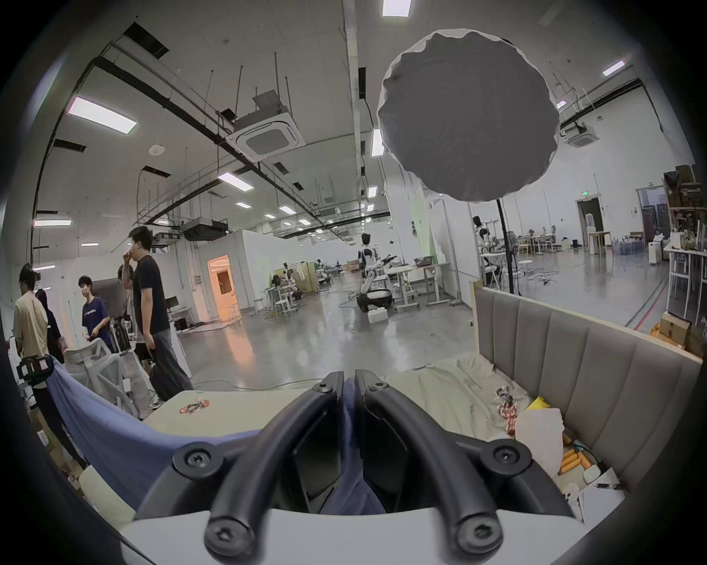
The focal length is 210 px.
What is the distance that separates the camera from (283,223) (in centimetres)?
742.5

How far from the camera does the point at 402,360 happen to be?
202.9 centimetres

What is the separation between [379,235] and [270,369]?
5763mm

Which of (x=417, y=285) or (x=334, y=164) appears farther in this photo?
(x=334, y=164)

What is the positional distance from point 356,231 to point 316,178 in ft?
9.070

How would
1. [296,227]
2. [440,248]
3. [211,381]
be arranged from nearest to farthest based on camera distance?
1. [211,381]
2. [440,248]
3. [296,227]

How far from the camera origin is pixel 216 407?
873 millimetres

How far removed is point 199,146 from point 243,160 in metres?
2.160

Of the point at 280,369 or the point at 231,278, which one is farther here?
the point at 231,278

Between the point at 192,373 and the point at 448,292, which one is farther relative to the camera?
the point at 448,292

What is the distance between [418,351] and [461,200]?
5.489 feet

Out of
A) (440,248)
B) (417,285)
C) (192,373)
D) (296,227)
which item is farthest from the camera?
(296,227)

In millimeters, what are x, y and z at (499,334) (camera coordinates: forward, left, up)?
(741, -623, -223)

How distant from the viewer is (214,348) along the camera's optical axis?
3.577 m

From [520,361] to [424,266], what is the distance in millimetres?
3209

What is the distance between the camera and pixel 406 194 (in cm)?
562.8

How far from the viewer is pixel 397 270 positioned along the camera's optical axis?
3.834m

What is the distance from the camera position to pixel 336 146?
5945mm

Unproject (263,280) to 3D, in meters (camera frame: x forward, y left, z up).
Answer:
(7.101, 3.235, 0.102)

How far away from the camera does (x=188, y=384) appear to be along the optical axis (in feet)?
4.123

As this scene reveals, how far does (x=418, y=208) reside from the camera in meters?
3.903

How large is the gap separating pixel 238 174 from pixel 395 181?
14.109 feet

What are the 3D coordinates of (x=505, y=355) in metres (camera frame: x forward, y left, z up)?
(0.700, -0.640, -0.305)
